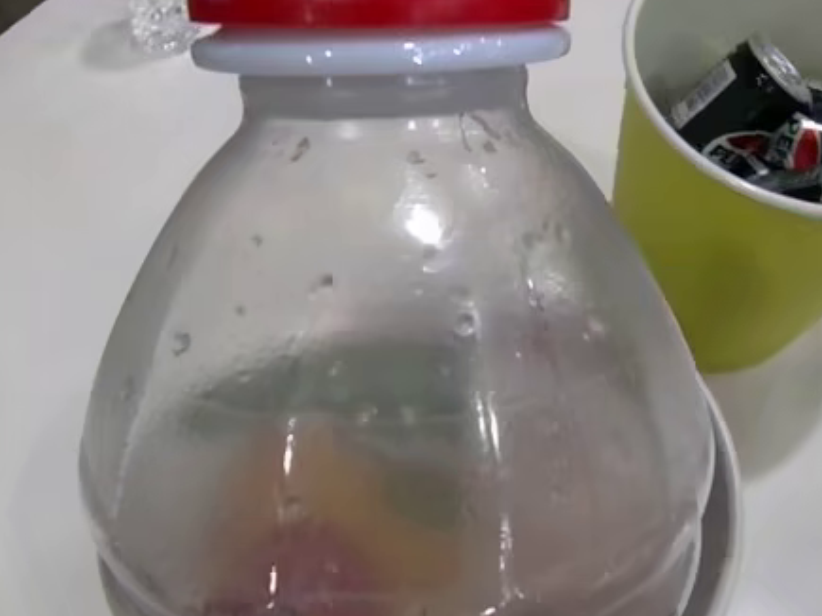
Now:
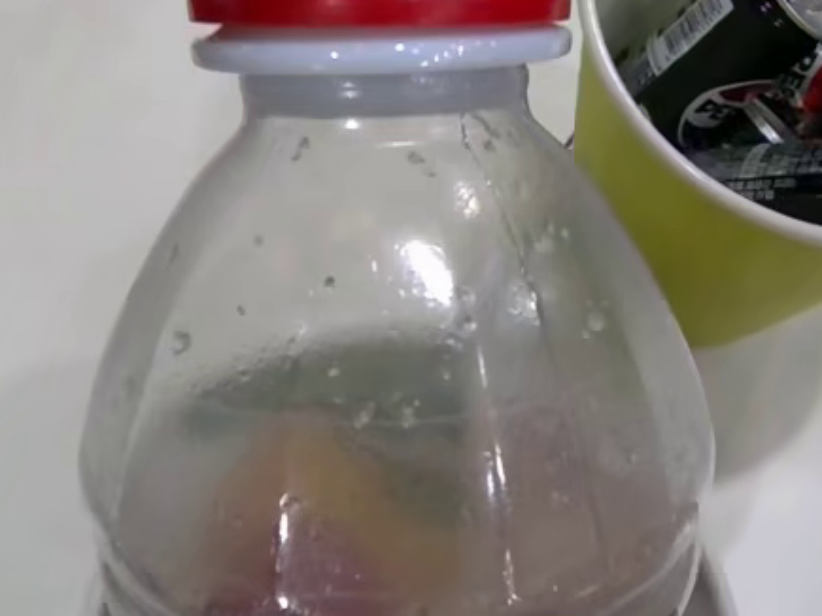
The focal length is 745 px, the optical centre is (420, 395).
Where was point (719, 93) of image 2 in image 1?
[726, 140]
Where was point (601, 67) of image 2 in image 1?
[640, 95]
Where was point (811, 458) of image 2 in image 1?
[814, 467]
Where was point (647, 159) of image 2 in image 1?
[671, 159]
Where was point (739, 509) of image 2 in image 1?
[751, 506]
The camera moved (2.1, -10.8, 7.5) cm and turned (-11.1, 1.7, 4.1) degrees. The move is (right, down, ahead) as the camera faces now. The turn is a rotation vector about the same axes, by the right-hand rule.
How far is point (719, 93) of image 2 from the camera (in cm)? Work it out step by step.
Same point in image 1: (726, 140)
Lens distortion: small
Without the rotation = (726, 140) rotated by (11.1, -1.7, -4.1) degrees = (702, -54)
Parallax in y = -54 - 93 = -147 px
Pixels from centre = -54 - 395 = -449 px
Depth = (focal length * move down - pixels from centre * move ahead) / parallax = (745 * (-10.8) - (-449) * 7.5) / (-147) = (-8046 - (-3367.5)) / (-147) = -4678.5 / (-147) = 31.8 cm
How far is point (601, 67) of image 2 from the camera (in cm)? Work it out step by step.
Same point in image 1: (640, 95)
Lens distortion: small
Without the rotation = (640, 95) rotated by (11.1, -1.7, -4.1) degrees = (609, -102)
Parallax in y = -102 - 67 = -169 px
Pixels from centre = -102 - 395 = -497 px
Depth = (focal length * move down - pixels from centre * move ahead) / parallax = (745 * (-10.8) - (-497) * 7.5) / (-169) = (-8046 - (-3727.5)) / (-169) = -4318.5 / (-169) = 25.6 cm
